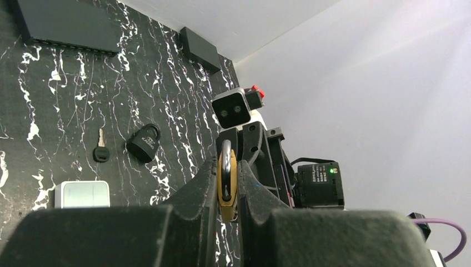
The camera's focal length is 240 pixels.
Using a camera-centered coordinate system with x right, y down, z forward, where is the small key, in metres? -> (-0.229, 0.028, 0.420)
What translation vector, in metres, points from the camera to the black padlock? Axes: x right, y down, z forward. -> (-0.174, 0.015, 0.473)
